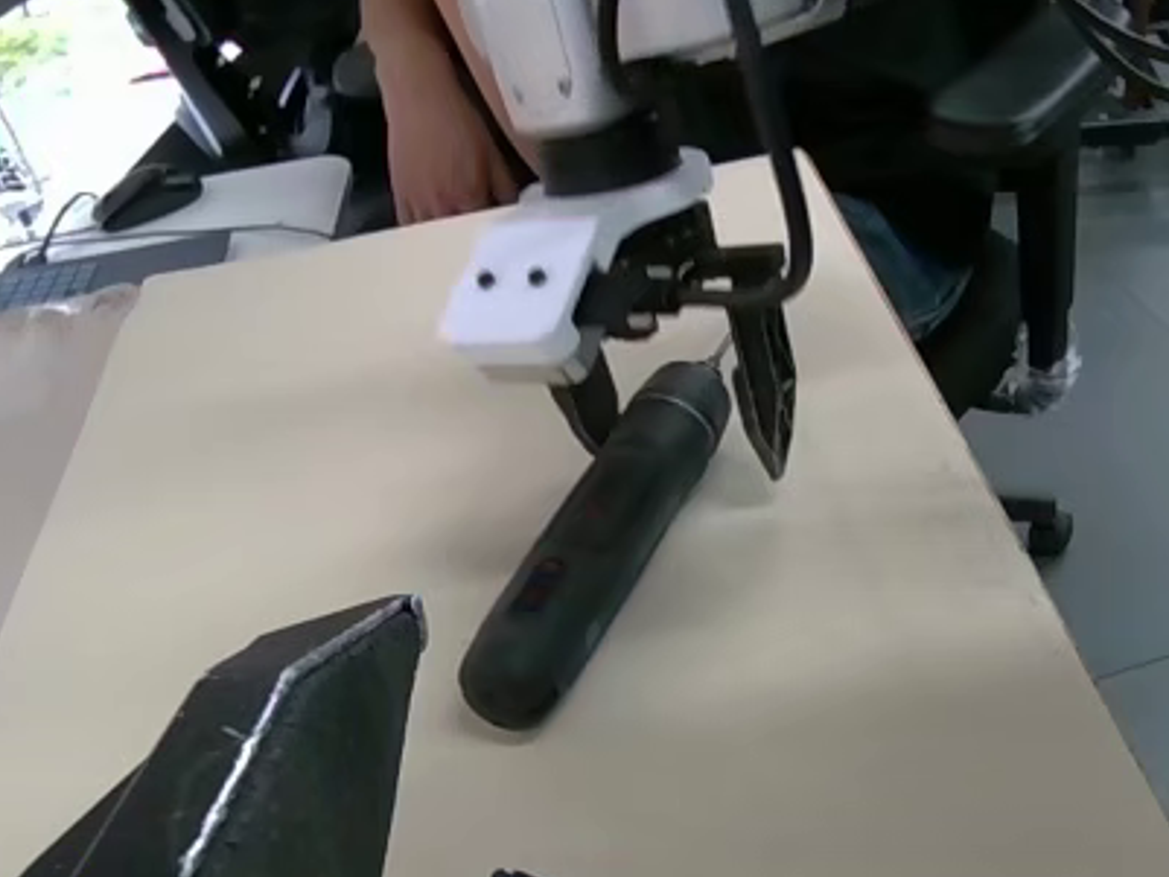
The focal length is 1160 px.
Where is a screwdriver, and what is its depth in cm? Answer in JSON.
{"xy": [529, 654], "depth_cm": 36.3}
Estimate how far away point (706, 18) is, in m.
0.313
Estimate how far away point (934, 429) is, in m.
0.447
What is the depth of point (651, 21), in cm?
31.8
